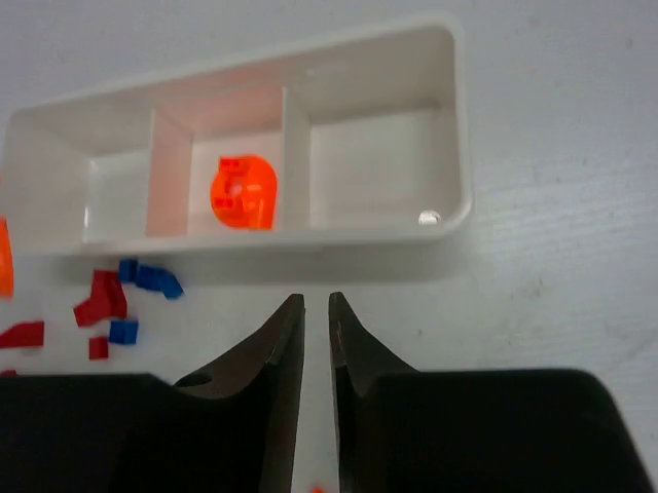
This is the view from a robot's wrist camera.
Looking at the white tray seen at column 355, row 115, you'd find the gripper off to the left in this shot.
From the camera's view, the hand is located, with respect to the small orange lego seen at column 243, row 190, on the right.
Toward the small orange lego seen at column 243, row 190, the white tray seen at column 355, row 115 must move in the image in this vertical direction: down.
